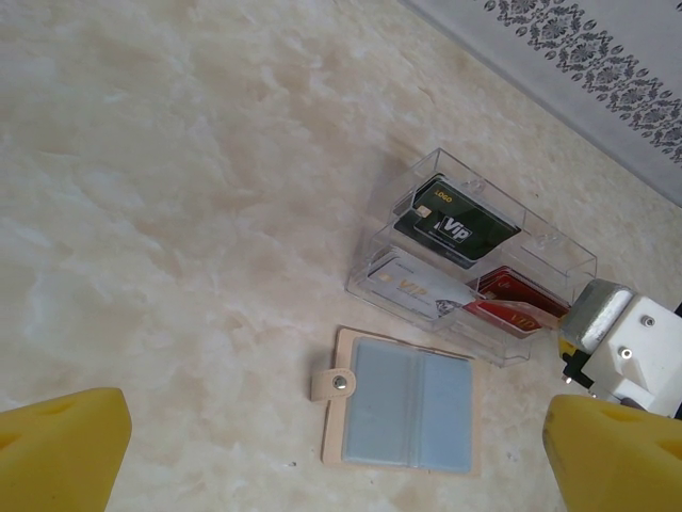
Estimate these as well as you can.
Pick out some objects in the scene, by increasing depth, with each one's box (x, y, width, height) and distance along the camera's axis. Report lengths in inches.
- green VIP card: [395, 175, 125, 94]; 13.3 in
- beige card holder wallet: [311, 327, 169, 148]; 13.7 in
- white VIP card: [364, 247, 111, 73]; 13.7 in
- clear acrylic card rack: [346, 148, 251, 218]; 13.7 in

